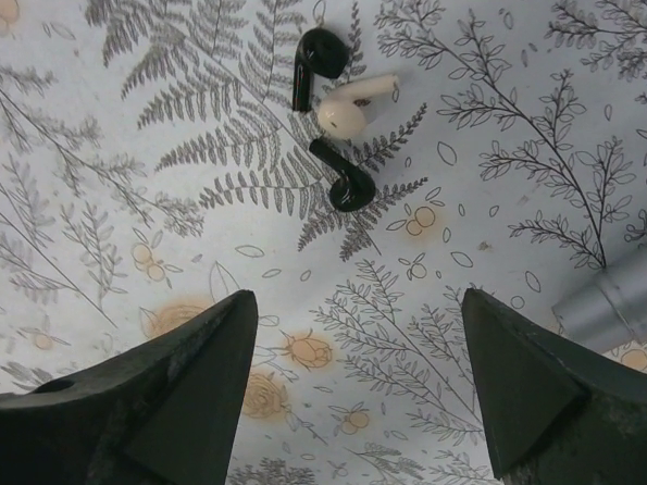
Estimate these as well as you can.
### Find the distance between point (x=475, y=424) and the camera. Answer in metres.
about 0.223 m

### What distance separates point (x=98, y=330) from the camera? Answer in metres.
about 0.234 m

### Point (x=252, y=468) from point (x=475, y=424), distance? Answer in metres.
about 0.120 m

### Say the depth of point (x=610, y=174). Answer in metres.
about 0.172 m

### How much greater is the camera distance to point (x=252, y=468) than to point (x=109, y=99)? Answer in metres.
about 0.062 m

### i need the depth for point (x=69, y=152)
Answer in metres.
about 0.203 m

